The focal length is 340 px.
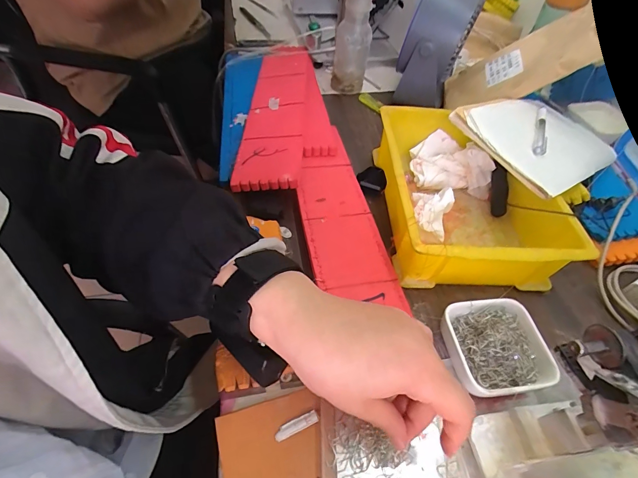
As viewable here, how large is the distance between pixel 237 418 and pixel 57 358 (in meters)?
0.14

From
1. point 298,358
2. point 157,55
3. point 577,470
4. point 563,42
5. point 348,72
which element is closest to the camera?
point 298,358

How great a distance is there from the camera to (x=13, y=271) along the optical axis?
0.17m

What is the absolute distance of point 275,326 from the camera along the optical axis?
0.689ft

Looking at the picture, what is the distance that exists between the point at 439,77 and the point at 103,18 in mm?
603

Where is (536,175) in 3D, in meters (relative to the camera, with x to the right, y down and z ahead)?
(0.234, -0.069, 0.365)

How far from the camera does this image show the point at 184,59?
76.9cm

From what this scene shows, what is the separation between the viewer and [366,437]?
265 millimetres

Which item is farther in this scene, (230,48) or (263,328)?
(230,48)

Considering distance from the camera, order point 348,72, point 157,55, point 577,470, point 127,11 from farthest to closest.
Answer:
point 157,55 → point 127,11 → point 348,72 → point 577,470

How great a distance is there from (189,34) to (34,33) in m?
0.32

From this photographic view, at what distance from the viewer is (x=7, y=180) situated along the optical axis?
196mm

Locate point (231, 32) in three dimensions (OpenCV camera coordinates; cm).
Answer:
(-18.5, -43.7, 71.7)

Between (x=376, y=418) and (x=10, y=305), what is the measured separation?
214 mm

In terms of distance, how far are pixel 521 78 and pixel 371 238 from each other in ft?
1.12

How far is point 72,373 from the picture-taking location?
0.623 ft

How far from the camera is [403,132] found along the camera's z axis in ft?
1.52

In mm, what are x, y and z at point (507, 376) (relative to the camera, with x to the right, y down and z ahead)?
(160, 116, 288)

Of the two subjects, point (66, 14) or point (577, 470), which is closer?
point (577, 470)

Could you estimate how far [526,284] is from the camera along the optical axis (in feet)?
1.20

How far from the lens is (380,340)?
0.20 m

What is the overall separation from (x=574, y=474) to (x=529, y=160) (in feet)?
0.97

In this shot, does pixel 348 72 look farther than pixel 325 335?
Yes
